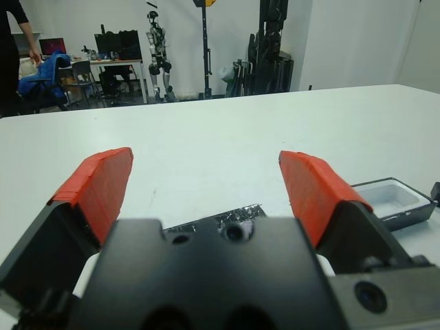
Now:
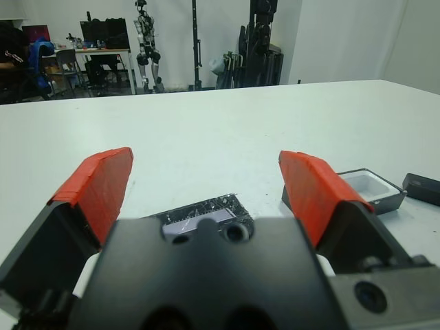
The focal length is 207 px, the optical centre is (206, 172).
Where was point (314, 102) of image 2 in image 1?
[330, 109]
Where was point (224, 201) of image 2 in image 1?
[249, 211]
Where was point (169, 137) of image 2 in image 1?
[186, 145]
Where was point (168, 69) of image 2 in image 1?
[179, 77]
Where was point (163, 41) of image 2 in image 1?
[175, 51]
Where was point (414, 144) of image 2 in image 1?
[438, 151]
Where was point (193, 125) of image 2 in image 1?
[209, 133]
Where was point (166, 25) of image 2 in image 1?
[176, 36]
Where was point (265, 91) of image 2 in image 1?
[279, 98]
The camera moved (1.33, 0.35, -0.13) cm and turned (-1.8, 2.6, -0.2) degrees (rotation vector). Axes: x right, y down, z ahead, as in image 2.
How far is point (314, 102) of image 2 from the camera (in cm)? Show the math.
Same point in image 1: (330, 109)
Lens distortion: small
With the camera's turn undone = (330, 109) rotated by (1.8, -2.6, 0.2) degrees = (319, 104)
Disparity in x = 319 - 314 = 5 px, too small to triangulate
Depth: about 54.6 cm
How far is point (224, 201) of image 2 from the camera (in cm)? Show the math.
Same point in image 1: (249, 211)
Lens distortion: small
With the camera's turn undone = (249, 211) rotated by (1.8, -2.6, 0.2) degrees = (239, 204)
Disparity in x = 239 - 224 = 15 px
Pixels from centre = 239 - 206 = 33 px
Depth = (focal length * move right - pixels from centre * move ahead) / disparity = (207 * 1.33 - 33 * (-0.13)) / 15 = (275.31 - (-4.29)) / 15 = 279.6 / 15 = 18.6 cm
